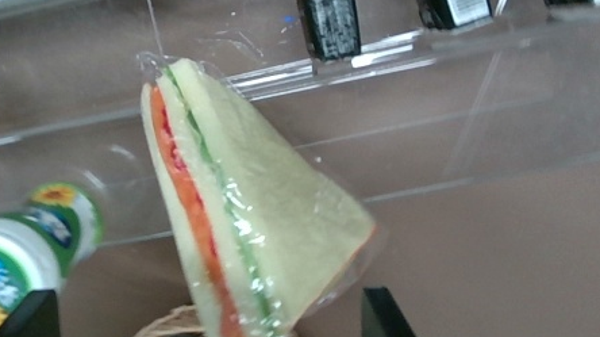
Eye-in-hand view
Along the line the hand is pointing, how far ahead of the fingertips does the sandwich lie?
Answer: 7.0 centimetres forward.
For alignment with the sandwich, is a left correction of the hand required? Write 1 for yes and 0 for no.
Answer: 0
